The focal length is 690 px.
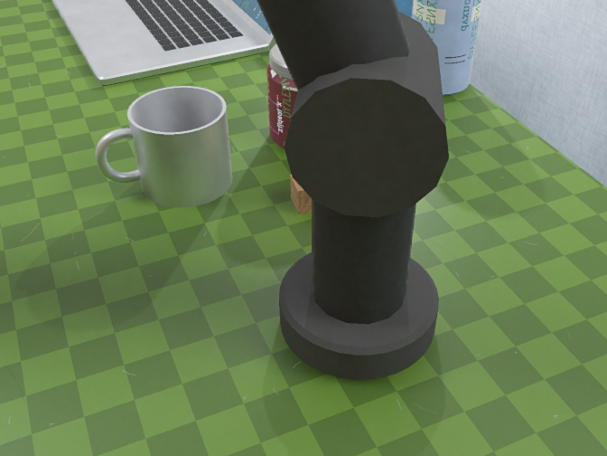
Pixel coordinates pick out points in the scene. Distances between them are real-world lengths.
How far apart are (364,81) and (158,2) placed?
0.777m

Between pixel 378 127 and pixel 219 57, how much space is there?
577 millimetres

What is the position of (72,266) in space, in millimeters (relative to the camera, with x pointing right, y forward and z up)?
(-200, 607, -33)

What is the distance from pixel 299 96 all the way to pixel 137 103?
31.8 cm

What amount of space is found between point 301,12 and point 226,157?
323 millimetres

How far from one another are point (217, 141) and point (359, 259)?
0.794ft

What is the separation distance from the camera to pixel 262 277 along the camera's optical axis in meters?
0.594

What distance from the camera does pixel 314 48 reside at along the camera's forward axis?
374 millimetres

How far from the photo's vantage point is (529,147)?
751 mm

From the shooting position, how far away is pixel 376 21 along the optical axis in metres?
0.371

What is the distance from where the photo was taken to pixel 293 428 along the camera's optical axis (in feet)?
1.560

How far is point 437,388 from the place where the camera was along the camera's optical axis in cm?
50.0

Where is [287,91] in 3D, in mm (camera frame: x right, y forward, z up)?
(-16, 696, 136)

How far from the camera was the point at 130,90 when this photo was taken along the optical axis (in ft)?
2.820

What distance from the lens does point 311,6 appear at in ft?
1.176

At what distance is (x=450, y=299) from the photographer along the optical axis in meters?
0.571

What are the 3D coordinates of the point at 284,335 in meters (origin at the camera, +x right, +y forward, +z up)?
(-0.014, 0.528, -0.082)

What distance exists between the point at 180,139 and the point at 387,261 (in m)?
0.250
